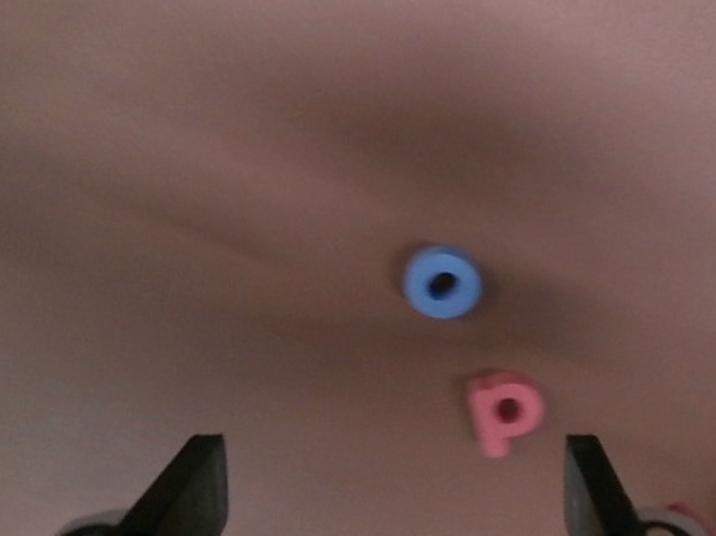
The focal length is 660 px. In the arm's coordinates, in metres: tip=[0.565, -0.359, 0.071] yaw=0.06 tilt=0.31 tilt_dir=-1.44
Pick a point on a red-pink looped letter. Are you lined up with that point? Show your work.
Red-pink looped letter: at (503, 412)
Spot straight below the gripper: (402, 296)
Gap right in the picture ≈ 0.036 m
Gap up in the picture ≈ -0.050 m
Picture right, in the arm's axes = (cos(yaw), sin(yaw)) = (cos(0.06), sin(0.06)) = (0.998, 0.060)
Picture up, in the arm's axes = (-sin(yaw), cos(yaw)) = (-0.060, 0.998)
Move = gap right × picture right + gap up × picture up = 0.036 × (0.998, 0.060) + (-0.050) × (-0.060, 0.998) = (0.039, -0.048) m
New position = tip + move = (0.565, -0.359) + (0.039, -0.048) = (0.604, -0.407) m
Distance to move = √(0.039² + (-0.048)²) = 0.062 m
Lined up (within 0.02 m)? 0.062 ≥ 0.02, so no
